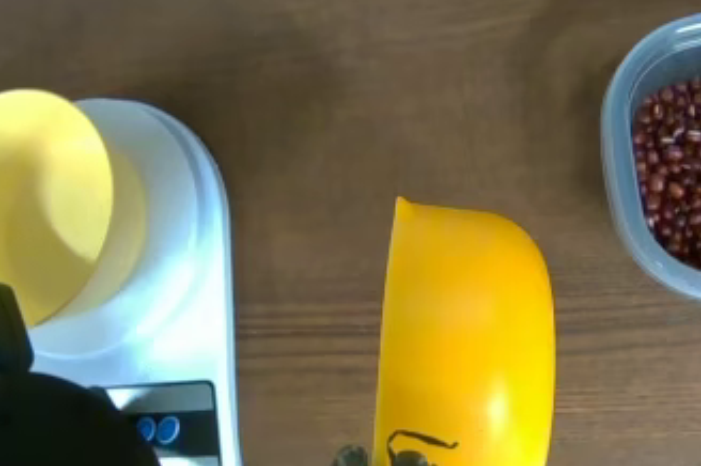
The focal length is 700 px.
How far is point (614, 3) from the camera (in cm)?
36.5
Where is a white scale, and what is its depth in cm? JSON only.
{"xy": [144, 347], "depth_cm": 36.5}
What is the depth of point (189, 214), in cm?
36.0
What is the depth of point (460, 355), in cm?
10.9
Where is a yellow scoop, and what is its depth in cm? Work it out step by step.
Pixel: (466, 345)
Edge pixels: (381, 361), (552, 373)
Apparent size = sqrt((552 - 381)**2 + (373 - 361)**2) = 171 px
Physical size ~ 2.9 cm
Depth = focal length * physical size / apparent size = 700 * 2.9 / 171 = 11.9 cm
